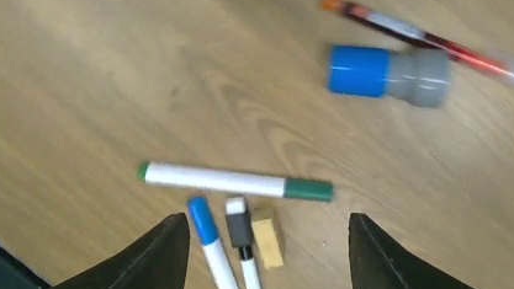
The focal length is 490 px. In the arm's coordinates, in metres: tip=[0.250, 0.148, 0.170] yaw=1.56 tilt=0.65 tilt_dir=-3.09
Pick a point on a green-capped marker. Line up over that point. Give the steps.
Green-capped marker: at (236, 183)
Going straight down, the gripper lands at: (289, 138)
Gap right in the picture ≈ -0.034 m
Gap up in the picture ≈ -0.028 m
Picture right, in the arm's axes = (cos(yaw), sin(yaw)) = (cos(1.56), sin(1.56)) = (0.011, 1.000)
Picture up, in the arm's axes = (-sin(yaw), cos(yaw)) = (-1.000, 0.011)
Move = gap right × picture right + gap up × picture up = -0.034 × (0.011, 1.000) + (-0.028) × (-1.000, 0.011) = (0.028, -0.034) m
New position = tip + move = (0.250, 0.148) + (0.028, -0.034) = (0.278, 0.114) m
Distance to move = √(0.028² + (-0.034)²) = 0.044 m
Lined up already (within 0.02 m)? 0.044 ≥ 0.02, so no
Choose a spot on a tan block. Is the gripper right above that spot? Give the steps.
Tan block: at (268, 239)
Going straight down, the gripper lands at: (289, 138)
Gap right in the picture ≈ -0.013 m
Gap up in the picture ≈ -0.059 m
Picture right, in the arm's axes = (cos(yaw), sin(yaw)) = (cos(1.56), sin(1.56)) = (0.011, 1.000)
Picture up, in the arm's axes = (-sin(yaw), cos(yaw)) = (-1.000, 0.011)
Move = gap right × picture right + gap up × picture up = -0.013 × (0.011, 1.000) + (-0.059) × (-1.000, 0.011) = (0.059, -0.014) m
New position = tip + move = (0.250, 0.148) + (0.059, -0.014) = (0.309, 0.134) m
Distance to move = √(0.059² + (-0.014)²) = 0.061 m
Lined up (within 0.02 m)? 0.061 ≥ 0.02, so no
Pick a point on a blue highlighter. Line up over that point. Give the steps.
Blue highlighter: at (388, 73)
Going straight down, the gripper lands at: (289, 138)
Gap right in the picture ≈ 0.056 m
Gap up in the picture ≈ 0.040 m
Picture right, in the arm's axes = (cos(yaw), sin(yaw)) = (cos(1.56), sin(1.56)) = (0.011, 1.000)
Picture up, in the arm's axes = (-sin(yaw), cos(yaw)) = (-1.000, 0.011)
Move = gap right × picture right + gap up × picture up = 0.056 × (0.011, 1.000) + 0.040 × (-1.000, 0.011) = (-0.039, 0.056) m
New position = tip + move = (0.250, 0.148) + (-0.039, 0.056) = (0.211, 0.204) m
Distance to move = √((-0.039)² + 0.056²) = 0.068 m
Lined up already (within 0.02 m)? 0.068 ≥ 0.02, so no
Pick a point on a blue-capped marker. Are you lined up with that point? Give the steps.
Blue-capped marker: at (220, 276)
Going straight down, the gripper lands at: (289, 138)
Gap right in the picture ≈ -0.046 m
Gap up in the picture ≈ -0.092 m
Picture right, in the arm's axes = (cos(yaw), sin(yaw)) = (cos(1.56), sin(1.56)) = (0.011, 1.000)
Picture up, in the arm's axes = (-sin(yaw), cos(yaw)) = (-1.000, 0.011)
Move = gap right × picture right + gap up × picture up = -0.046 × (0.011, 1.000) + (-0.092) × (-1.000, 0.011) = (0.091, -0.047) m
New position = tip + move = (0.250, 0.148) + (0.091, -0.047) = (0.341, 0.101) m
Distance to move = √(0.091² + (-0.047)²) = 0.102 m
Lined up (within 0.02 m)? 0.102 ≥ 0.02, so no
